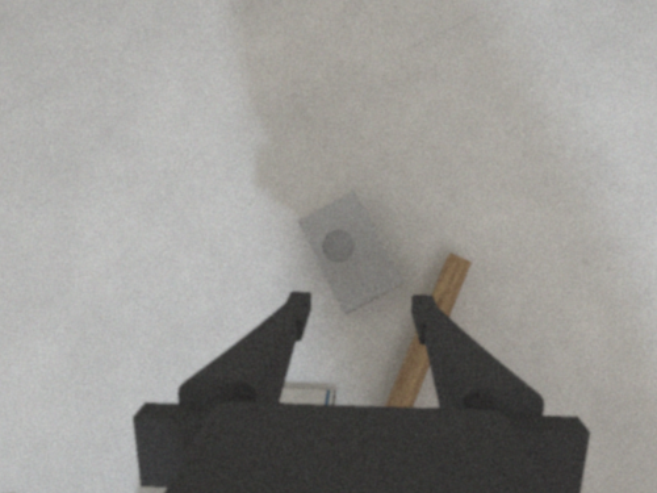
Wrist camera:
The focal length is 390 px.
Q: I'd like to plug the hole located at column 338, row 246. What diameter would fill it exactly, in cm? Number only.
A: 2.0
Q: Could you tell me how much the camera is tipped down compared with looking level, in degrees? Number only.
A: 76
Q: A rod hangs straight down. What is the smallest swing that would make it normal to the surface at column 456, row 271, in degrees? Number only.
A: 0
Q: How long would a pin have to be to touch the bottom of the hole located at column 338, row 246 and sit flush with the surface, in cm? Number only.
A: 0.6
